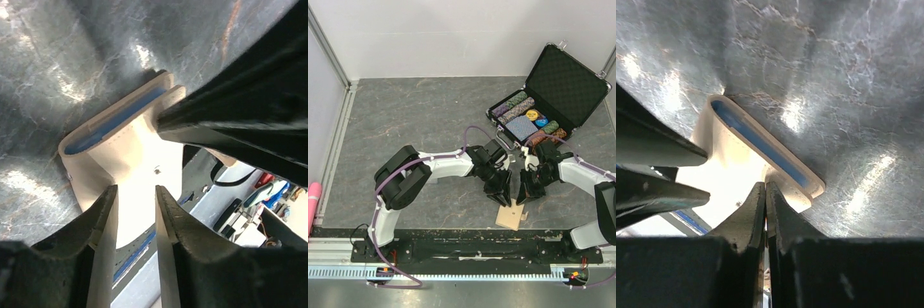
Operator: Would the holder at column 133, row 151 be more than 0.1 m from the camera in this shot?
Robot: Yes
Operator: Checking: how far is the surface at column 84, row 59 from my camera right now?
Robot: The distance between the lens and the surface at column 84, row 59 is 0.109 m.
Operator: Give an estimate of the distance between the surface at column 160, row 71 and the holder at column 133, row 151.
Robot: The vector from the surface at column 160, row 71 to the holder at column 133, row 151 has a length of 0.046 m.
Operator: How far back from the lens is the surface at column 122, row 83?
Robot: The camera sees the surface at column 122, row 83 at a depth of 0.133 m.
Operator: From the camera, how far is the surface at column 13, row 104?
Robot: Along the camera's viewing axis, the surface at column 13, row 104 is 0.096 m out.
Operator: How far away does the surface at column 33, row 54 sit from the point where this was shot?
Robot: The camera depth at the surface at column 33, row 54 is 0.092 m.
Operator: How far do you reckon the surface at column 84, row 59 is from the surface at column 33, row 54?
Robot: Measured point to point, the surface at column 84, row 59 and the surface at column 33, row 54 are 0.022 m apart.
